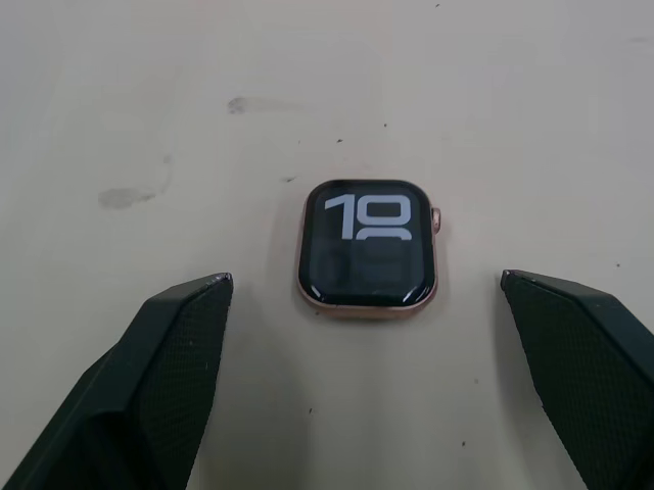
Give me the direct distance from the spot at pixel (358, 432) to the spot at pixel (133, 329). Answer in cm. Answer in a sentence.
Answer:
The distance separating the spot at pixel (358, 432) and the spot at pixel (133, 329) is roughly 5.3 cm.
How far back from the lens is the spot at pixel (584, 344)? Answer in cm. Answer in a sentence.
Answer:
From the lens, the spot at pixel (584, 344) is about 7.0 cm away.
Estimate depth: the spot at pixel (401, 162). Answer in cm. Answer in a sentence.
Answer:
The distance between the lens and the spot at pixel (401, 162) is 12.6 cm.
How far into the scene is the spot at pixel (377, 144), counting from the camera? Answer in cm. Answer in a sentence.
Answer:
The spot at pixel (377, 144) appears at a camera distance of 13.2 cm.
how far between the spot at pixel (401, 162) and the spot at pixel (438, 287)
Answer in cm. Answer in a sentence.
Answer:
The spot at pixel (438, 287) lies at a distance from the spot at pixel (401, 162) of about 4.3 cm.
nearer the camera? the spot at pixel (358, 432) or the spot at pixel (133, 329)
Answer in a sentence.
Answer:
Of the spot at pixel (358, 432) and the spot at pixel (133, 329), the one in front from the camera's view is the spot at pixel (133, 329).
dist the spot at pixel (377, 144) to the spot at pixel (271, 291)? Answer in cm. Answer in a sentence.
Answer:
The segment joining the spot at pixel (377, 144) and the spot at pixel (271, 291) has a length of 6.0 cm.
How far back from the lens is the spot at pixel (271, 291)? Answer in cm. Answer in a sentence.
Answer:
The distance from the camera to the spot at pixel (271, 291) is 10.6 cm.
